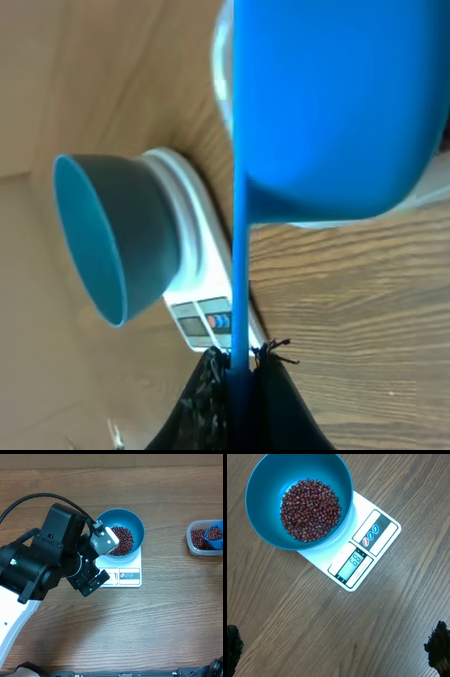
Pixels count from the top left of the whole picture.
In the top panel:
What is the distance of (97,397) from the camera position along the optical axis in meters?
1.10

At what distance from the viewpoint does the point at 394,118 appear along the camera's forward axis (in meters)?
0.09

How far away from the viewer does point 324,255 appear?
280 millimetres

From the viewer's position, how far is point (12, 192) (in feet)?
3.68

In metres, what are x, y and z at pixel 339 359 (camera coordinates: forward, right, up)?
(0.297, 0.085, -0.100)

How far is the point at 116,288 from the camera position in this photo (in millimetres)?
443

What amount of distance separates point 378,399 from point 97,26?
48.8cm

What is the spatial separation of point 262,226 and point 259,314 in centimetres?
8.9

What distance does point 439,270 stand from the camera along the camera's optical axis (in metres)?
0.21

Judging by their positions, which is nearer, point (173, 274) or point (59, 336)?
point (173, 274)

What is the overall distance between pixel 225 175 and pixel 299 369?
0.18 metres

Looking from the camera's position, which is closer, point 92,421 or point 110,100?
point 110,100

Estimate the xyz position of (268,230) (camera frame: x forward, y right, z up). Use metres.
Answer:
(0.325, 0.035, -0.005)

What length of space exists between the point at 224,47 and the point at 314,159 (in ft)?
0.42

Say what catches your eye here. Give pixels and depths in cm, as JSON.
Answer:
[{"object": "scoop", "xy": [343, 101], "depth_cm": 8.8}]

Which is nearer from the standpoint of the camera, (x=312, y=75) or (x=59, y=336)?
(x=312, y=75)

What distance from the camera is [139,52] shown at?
42.2 cm

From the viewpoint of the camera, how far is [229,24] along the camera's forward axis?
0.19 metres
